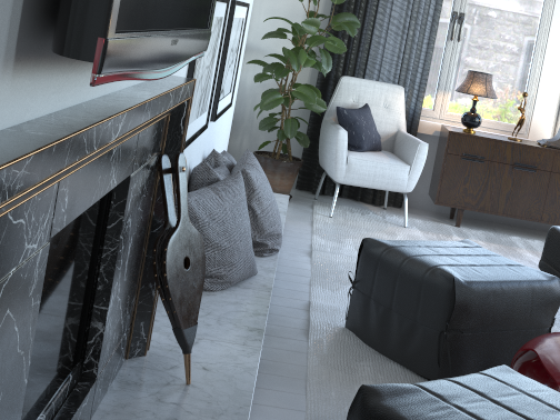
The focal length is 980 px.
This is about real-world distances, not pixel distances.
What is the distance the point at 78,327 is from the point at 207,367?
632mm

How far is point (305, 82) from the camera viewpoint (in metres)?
6.61

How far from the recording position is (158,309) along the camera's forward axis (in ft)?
10.5

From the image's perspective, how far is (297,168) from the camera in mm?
6123

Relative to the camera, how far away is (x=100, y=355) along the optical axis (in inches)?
91.1

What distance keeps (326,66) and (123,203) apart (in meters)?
3.79

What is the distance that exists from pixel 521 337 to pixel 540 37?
11.4 ft

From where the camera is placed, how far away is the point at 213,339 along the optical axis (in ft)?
9.90

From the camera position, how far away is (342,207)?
630 cm

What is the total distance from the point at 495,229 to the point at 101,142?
16.9 ft

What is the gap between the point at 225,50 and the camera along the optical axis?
163 inches

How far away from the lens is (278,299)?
13.4 ft

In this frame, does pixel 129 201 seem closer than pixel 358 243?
Yes

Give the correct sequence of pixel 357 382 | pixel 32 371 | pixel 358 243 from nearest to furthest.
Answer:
1. pixel 32 371
2. pixel 357 382
3. pixel 358 243

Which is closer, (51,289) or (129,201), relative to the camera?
(51,289)

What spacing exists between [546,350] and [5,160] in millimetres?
2234

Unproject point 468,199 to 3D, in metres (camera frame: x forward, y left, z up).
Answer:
(6.21, -1.20, 0.06)

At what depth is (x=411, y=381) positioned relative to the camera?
11.1 ft

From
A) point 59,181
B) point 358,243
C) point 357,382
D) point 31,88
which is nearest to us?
point 31,88

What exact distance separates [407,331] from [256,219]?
35.4 inches

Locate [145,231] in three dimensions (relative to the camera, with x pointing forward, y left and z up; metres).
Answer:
(2.63, 0.35, -0.05)

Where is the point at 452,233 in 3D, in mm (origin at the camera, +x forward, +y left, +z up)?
(6034, -1062, -150)

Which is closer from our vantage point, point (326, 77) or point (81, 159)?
point (81, 159)
